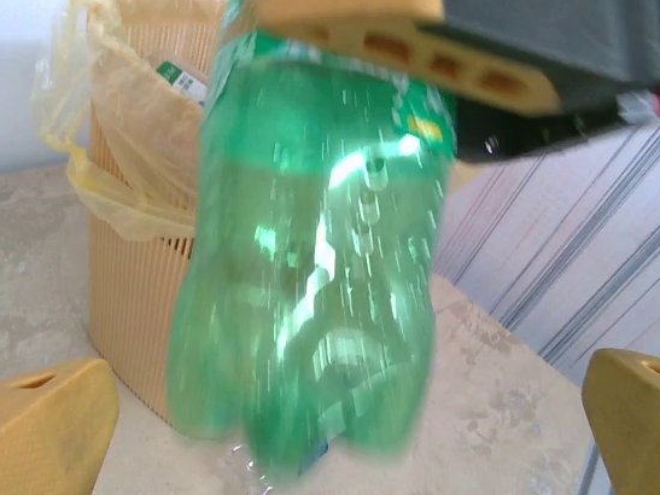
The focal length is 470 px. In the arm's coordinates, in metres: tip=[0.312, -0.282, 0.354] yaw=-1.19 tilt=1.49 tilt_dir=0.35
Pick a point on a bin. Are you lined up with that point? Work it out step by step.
Bin: pixel (142, 278)
Spot straight below the gripper: below the picture
Gap right in the picture ~ -0.084 m
Gap up in the picture ~ 0.192 m
Picture right, in the arm's axes = (cos(yaw), sin(yaw)) = (cos(-1.19), sin(-1.19)) = (0.372, -0.928)
Picture up, in the arm's axes = (-sin(yaw), cos(yaw)) = (0.928, 0.372)
Move = gap right * picture right + gap up * picture up = -0.084 * (0.372, -0.928) + 0.192 * (0.928, 0.372) = (0.147, 0.149) m
Target = tip + move = (0.312, -0.282) + (0.147, 0.149) = (0.459, -0.133) m
Length of the move = sqrt(0.147**2 + 0.149**2) = 0.209 m
Lined up (within 0.02 m)? 0.209 >= 0.02, so no
